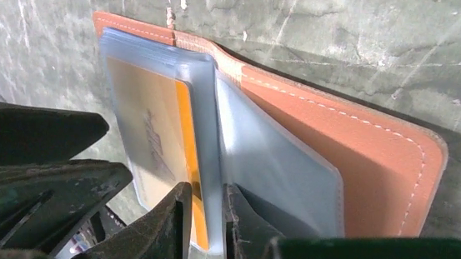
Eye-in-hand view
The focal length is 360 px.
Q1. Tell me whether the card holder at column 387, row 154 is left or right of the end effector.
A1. right

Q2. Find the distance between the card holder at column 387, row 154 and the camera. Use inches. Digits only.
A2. 3.6

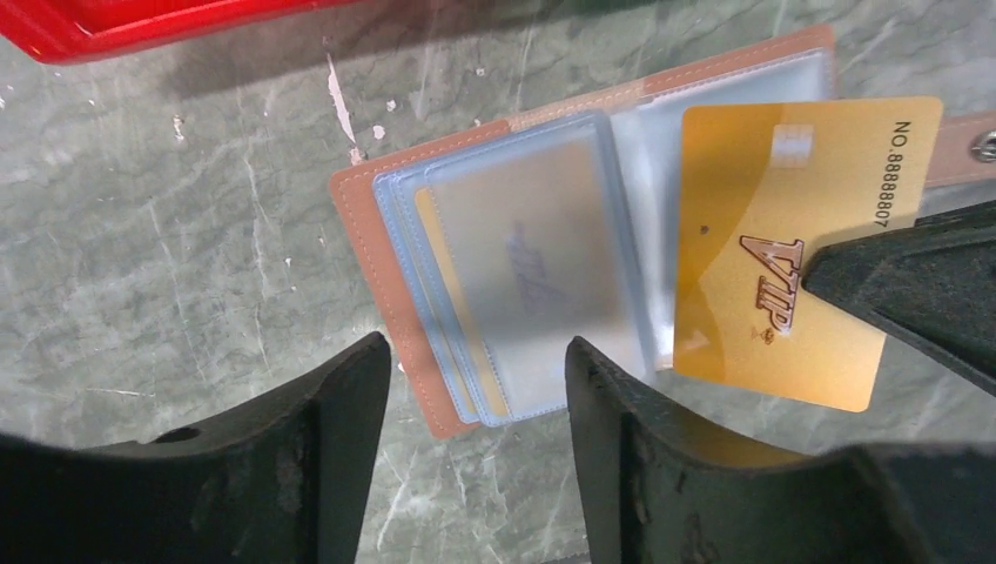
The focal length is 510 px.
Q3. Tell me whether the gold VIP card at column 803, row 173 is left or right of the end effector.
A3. right

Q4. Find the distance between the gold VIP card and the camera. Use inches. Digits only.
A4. 5.0

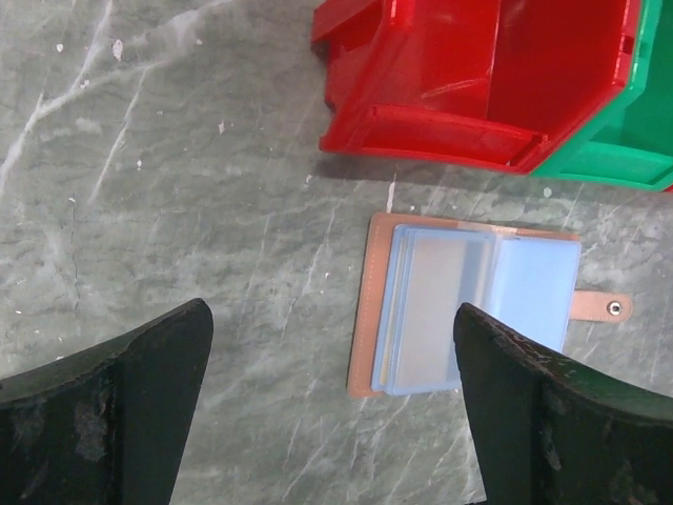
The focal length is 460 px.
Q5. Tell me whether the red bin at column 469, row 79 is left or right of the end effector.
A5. right

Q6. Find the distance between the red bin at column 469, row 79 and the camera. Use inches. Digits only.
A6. 9.9

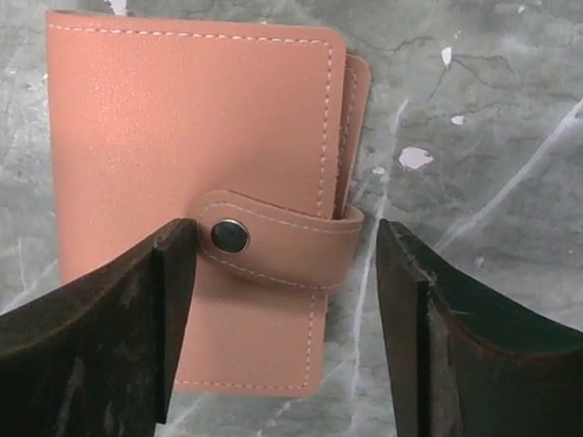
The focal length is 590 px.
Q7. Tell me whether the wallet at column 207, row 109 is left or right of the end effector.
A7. left

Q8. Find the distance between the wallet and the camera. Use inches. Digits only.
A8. 5.5

